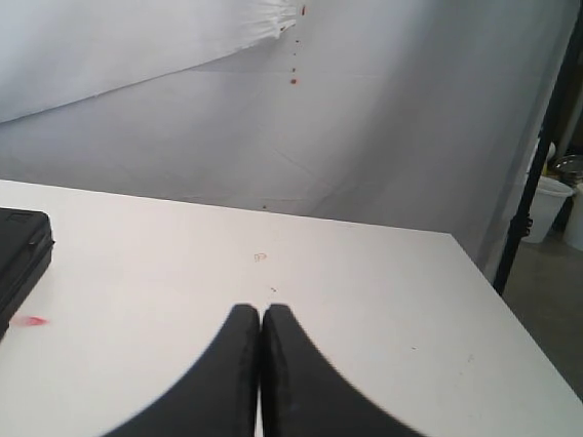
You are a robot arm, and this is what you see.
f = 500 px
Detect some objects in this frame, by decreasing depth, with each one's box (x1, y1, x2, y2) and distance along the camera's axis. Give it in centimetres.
- white plastic bucket: [523, 176, 574, 243]; 249.0 cm
- black metal pole: [493, 5, 583, 295]; 98.9 cm

